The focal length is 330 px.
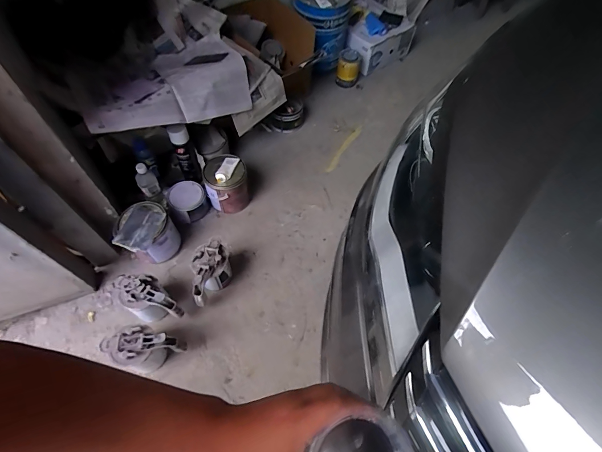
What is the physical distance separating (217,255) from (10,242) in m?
0.51

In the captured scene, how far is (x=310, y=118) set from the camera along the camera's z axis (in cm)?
157.8

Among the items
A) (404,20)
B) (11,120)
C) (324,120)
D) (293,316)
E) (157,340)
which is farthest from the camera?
(404,20)

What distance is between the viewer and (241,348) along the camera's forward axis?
1055 mm

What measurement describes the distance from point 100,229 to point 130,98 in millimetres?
438

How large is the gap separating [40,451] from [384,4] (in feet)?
7.62

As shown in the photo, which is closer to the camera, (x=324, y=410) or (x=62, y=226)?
(x=324, y=410)

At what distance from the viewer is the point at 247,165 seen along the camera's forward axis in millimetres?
1425

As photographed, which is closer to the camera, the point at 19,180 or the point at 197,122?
the point at 19,180

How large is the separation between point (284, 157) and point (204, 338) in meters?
0.85

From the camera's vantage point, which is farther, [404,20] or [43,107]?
[404,20]

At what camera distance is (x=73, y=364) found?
29.4cm

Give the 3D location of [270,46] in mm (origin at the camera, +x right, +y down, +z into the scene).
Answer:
(-147, -865, 1595)

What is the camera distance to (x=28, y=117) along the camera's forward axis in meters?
0.74

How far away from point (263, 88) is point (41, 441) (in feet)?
4.09

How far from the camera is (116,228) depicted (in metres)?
1.07

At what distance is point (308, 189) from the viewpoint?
4.597 feet

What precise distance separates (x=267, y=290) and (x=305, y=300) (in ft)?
0.46

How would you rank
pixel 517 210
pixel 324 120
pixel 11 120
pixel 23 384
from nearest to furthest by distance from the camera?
pixel 23 384 → pixel 517 210 → pixel 11 120 → pixel 324 120

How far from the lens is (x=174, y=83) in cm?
109.6

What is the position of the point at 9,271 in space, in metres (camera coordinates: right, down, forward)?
(-0.782, 0.122, 0.887)

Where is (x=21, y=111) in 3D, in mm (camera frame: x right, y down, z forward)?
(-610, -251, 722)

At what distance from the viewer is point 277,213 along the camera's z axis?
1.33 m
